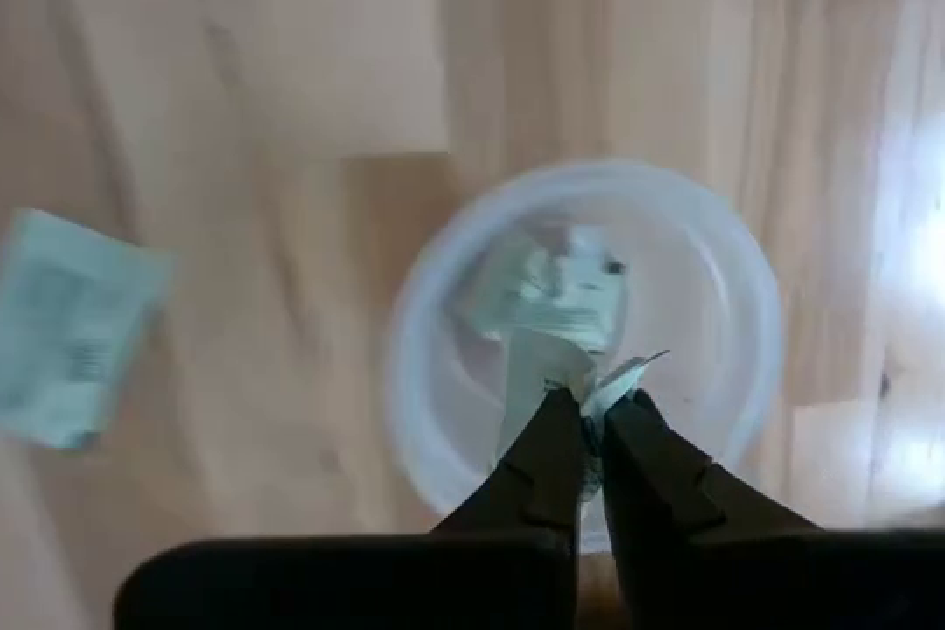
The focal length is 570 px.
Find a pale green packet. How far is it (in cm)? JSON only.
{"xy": [74, 291], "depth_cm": 14.7}
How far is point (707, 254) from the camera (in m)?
0.198
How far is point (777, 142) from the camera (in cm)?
19.6
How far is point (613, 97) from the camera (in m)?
0.176
